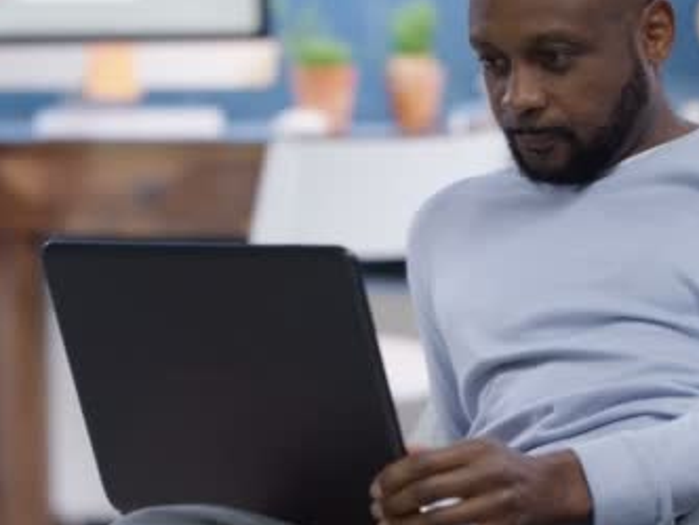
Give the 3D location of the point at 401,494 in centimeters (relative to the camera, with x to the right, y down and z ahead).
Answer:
(3, 14, 240)

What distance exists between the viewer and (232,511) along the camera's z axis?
101 inches

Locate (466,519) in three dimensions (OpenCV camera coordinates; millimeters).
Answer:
(68, 150, 2357)

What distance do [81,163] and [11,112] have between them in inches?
43.7

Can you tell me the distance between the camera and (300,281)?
2451 mm

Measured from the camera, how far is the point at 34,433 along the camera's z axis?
6.93m

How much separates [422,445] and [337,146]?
226cm

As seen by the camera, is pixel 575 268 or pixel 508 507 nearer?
pixel 508 507

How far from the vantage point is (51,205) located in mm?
6677

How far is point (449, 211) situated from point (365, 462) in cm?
61

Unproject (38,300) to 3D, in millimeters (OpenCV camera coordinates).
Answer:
(-540, 66, 7018)

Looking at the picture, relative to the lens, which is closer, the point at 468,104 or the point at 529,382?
the point at 529,382

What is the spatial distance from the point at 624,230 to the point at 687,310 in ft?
0.35

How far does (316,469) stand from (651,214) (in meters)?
0.42

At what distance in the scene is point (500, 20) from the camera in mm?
2813

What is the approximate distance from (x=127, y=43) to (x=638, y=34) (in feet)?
13.7

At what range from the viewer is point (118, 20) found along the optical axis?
705 cm

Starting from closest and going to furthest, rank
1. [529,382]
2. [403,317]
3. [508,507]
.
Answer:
[508,507] → [529,382] → [403,317]

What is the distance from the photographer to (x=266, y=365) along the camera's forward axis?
2508 mm

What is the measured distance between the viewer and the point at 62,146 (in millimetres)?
6642

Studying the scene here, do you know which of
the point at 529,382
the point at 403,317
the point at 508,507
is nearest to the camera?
the point at 508,507

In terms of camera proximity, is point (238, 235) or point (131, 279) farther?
point (238, 235)

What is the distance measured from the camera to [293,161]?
17.9ft
